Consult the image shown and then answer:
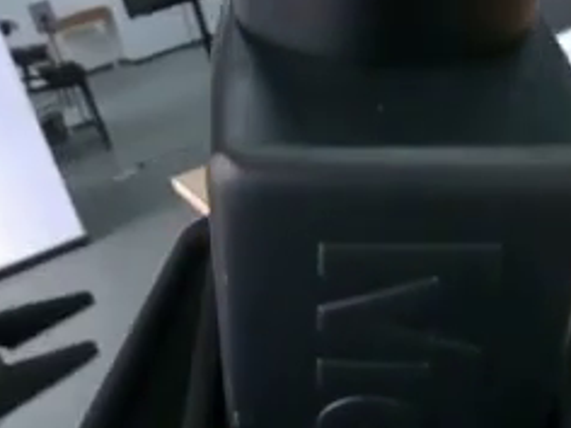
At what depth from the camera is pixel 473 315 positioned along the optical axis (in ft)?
0.23

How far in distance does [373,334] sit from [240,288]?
0.042 feet

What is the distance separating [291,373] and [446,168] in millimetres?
26

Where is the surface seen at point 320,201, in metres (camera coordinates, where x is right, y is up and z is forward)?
(0.003, 0.001, 0.064)

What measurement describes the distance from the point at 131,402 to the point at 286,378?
0.02m

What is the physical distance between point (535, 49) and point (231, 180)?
0.110ft

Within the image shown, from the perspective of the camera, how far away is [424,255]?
6.7cm

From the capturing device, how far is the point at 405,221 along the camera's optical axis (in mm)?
65

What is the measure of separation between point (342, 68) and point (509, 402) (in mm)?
36

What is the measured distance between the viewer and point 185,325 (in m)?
0.10

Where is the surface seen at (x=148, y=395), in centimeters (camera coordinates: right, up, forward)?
(-1.5, -2.1, 9.0)

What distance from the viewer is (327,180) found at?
6.4 cm

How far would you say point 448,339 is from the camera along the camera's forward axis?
72 mm

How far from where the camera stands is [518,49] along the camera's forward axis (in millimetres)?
77

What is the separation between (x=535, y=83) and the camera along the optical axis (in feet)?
0.23

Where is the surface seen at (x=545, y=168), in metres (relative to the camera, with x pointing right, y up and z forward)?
(0.021, 0.004, 0.063)

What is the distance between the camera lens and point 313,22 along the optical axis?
7.3 cm
